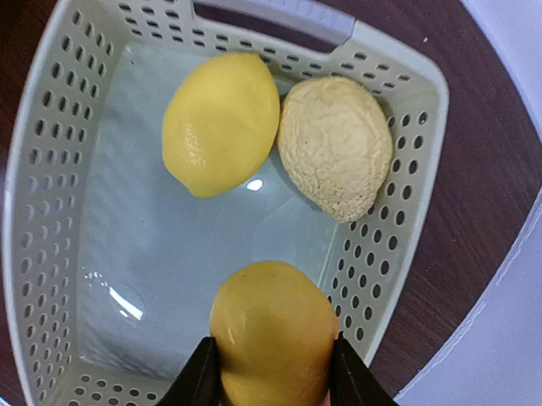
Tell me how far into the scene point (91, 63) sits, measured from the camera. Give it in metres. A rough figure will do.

0.13 metres

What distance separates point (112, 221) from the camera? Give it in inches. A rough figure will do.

7 inches

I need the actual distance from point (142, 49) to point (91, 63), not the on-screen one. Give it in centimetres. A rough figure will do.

5 centimetres

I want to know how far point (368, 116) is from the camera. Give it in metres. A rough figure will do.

0.14 metres

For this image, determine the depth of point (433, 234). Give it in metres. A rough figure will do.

0.24 metres

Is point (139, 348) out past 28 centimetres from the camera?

nope

